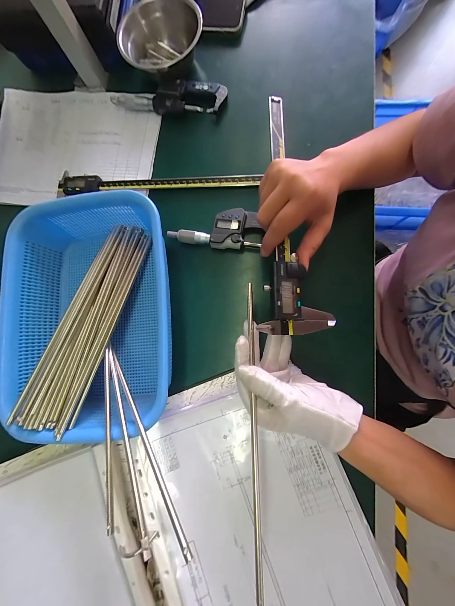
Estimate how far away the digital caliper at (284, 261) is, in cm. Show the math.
Edges: (280, 96), (267, 334)
Real size ≈ 26.2 cm
Size in pixels = √((280 - 267)² + (334 - 96)²) = 238 px
Focal length ≈ 220 px
Depth = focal length · real size / size in pixels = 220 · 26.2 / 238 = 24.2 cm
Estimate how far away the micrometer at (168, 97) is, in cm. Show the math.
Edges: (110, 98), (227, 96)
Real size ≈ 19.4 cm
Size in pixels = √((227 - 110)² + (98 - 96)²) = 117 px
Depth = focal length · real size / size in pixels = 220 · 19.4 / 117 = 36.5 cm
